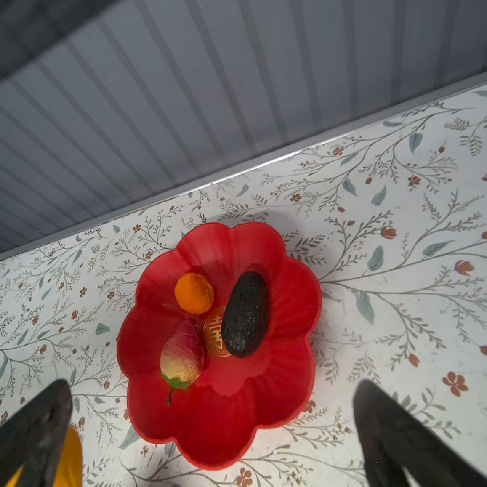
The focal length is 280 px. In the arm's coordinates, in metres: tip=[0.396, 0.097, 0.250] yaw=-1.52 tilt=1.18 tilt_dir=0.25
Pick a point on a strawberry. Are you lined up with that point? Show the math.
Strawberry: pixel (181, 358)
Spot straight below the gripper: (320, 442)
Gap right in the picture ~ -0.125 m
Gap up in the picture ~ 0.073 m
Picture right, in the arm's axes = (cos(yaw), sin(yaw)) = (cos(-1.52), sin(-1.52)) = (0.051, -0.999)
Picture up, in the arm's axes = (-sin(yaw), cos(yaw)) = (0.999, 0.051)
Move = gap right * picture right + gap up * picture up = -0.125 * (0.051, -0.999) + 0.073 * (0.999, 0.051) = (0.067, 0.129) m
Target = tip + move = (0.396, 0.097) + (0.067, 0.129) = (0.463, 0.226) m
Distance to move = sqrt(0.067**2 + 0.129**2) = 0.145 m
Lined up (within 0.02 m)? 0.145 >= 0.02, so no
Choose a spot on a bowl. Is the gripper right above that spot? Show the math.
Bowl: pixel (218, 439)
Spot straight below the gripper: (320, 442)
Gap right in the picture ~ -0.091 m
Gap up in the picture ~ 0.004 m
Picture right, in the arm's axes = (cos(yaw), sin(yaw)) = (cos(-1.52), sin(-1.52)) = (0.051, -0.999)
Picture up, in the arm's axes = (-sin(yaw), cos(yaw)) = (0.999, 0.051)
Move = gap right * picture right + gap up * picture up = -0.091 * (0.051, -0.999) + 0.004 * (0.999, 0.051) = (-0.001, 0.091) m
Target = tip + move = (0.396, 0.097) + (-0.001, 0.091) = (0.395, 0.188) m
Distance to move = sqrt((-0.001)**2 + 0.091**2) = 0.091 m
Lined up (within 0.02 m)? 0.091 >= 0.02, so no
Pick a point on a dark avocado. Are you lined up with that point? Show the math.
Dark avocado: pixel (244, 315)
Spot straight below the gripper: (320, 442)
Gap right in the picture ~ -0.048 m
Gap up in the picture ~ 0.106 m
Picture right, in the arm's axes = (cos(yaw), sin(yaw)) = (cos(-1.52), sin(-1.52)) = (0.051, -0.999)
Picture up, in the arm's axes = (-sin(yaw), cos(yaw)) = (0.999, 0.051)
Move = gap right * picture right + gap up * picture up = -0.048 * (0.051, -0.999) + 0.106 * (0.999, 0.051) = (0.103, 0.053) m
Target = tip + move = (0.396, 0.097) + (0.103, 0.053) = (0.499, 0.150) m
Distance to move = sqrt(0.103**2 + 0.053**2) = 0.116 m
Lined up (within 0.02 m)? 0.116 >= 0.02, so no
